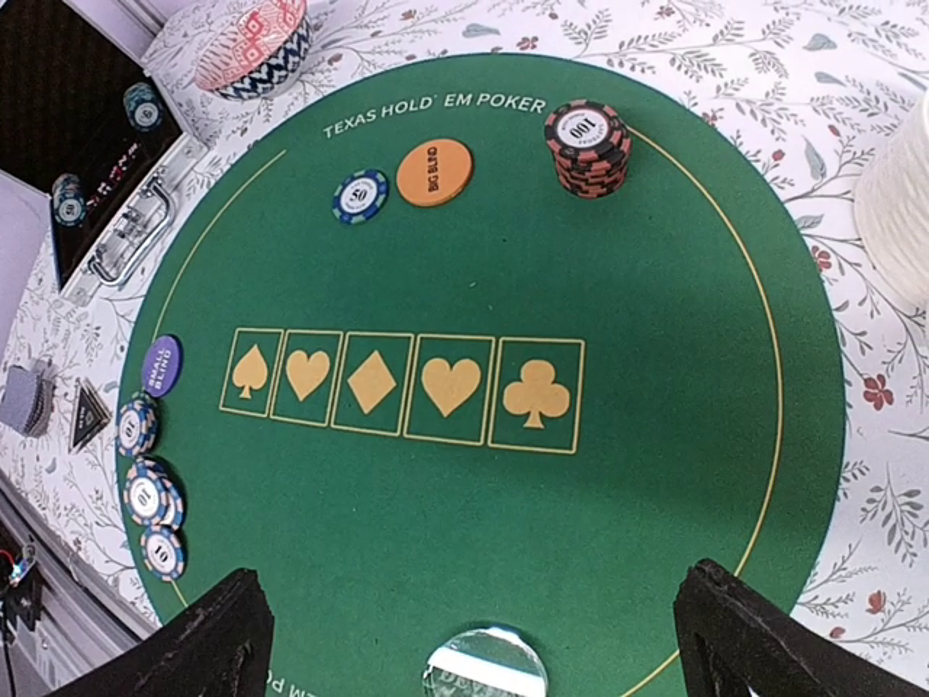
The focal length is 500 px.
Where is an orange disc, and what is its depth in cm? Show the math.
Location: (433, 173)
Endpoints: (403, 194), (468, 150)
Size in pixels = sqrt((468 - 403)^2 + (194 - 150)^2) = 78 px
True size ≈ 4.8 cm
Distance from the camera = focal length * true size / size in pixels = 500 * 4.8 / 78 = 30.8 cm
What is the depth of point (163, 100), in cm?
41.1
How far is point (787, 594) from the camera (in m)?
0.175
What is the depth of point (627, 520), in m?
0.209
